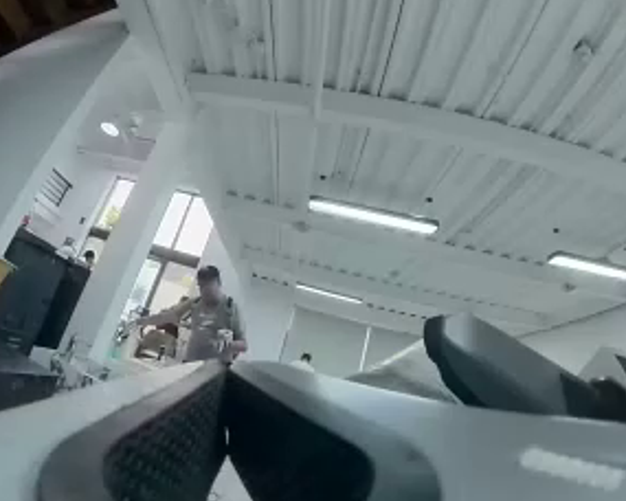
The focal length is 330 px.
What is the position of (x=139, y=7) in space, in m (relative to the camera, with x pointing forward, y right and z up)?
(1.418, -0.943, 1.413)

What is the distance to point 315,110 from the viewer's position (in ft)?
6.968

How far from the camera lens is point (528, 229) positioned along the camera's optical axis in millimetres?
3531

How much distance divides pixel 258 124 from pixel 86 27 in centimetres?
160.4

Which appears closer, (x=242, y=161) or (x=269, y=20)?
(x=269, y=20)

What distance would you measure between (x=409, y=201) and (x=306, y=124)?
1437mm

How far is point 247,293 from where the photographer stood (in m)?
5.945

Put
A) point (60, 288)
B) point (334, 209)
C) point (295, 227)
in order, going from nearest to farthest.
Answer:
1. point (60, 288)
2. point (334, 209)
3. point (295, 227)

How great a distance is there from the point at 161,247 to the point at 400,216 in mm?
3946

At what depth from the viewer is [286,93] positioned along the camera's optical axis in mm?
2190

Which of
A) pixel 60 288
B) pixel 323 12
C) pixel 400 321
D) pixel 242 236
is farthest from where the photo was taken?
pixel 400 321

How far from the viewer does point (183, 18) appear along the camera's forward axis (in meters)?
1.731

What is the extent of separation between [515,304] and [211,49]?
6103 mm

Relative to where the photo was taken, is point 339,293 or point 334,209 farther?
point 339,293

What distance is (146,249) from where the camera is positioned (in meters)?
2.169

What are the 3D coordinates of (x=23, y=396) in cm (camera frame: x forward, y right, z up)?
(68.3, -77.7, -45.6)

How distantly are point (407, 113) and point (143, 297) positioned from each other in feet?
16.331

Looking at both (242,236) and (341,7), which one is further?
(242,236)

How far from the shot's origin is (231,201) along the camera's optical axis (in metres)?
4.142

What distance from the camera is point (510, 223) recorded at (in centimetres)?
348.8

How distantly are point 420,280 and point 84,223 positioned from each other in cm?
559.6

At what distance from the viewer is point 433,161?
2807 mm

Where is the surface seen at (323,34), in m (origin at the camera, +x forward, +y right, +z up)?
(1.558, 0.108, 1.133)
